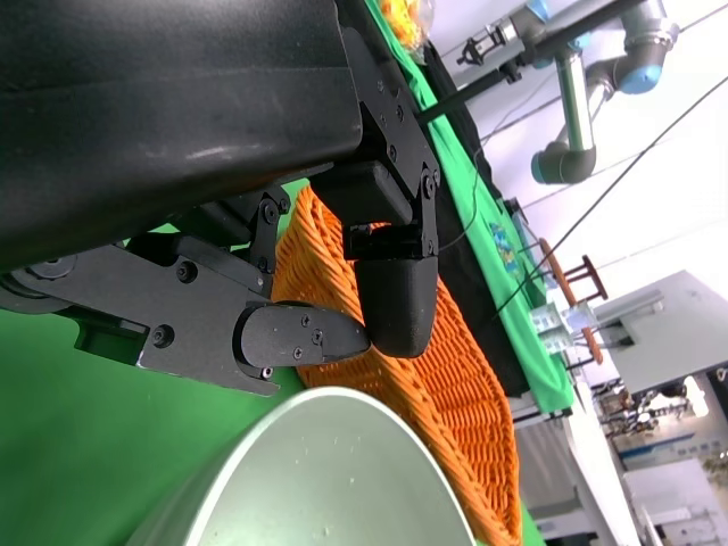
Input: whether point (413, 83) is farther from the viewer than point (542, 90)
Yes or no?
Output: No.
Input: Please identify which of point (530, 396) and point (546, 51) is nearest the camera.
Output: Point (546, 51).
Input: Is point (460, 490) in excess of 6.5 in from the lens? Yes or no?
Output: Yes.
Input: Estimate the real-world distance between point (413, 83) and point (133, 498). Round it.
Output: 33 in.
Input: Which one is farther, camera-wise: point (133, 498) or point (408, 353)?
Output: Point (133, 498).
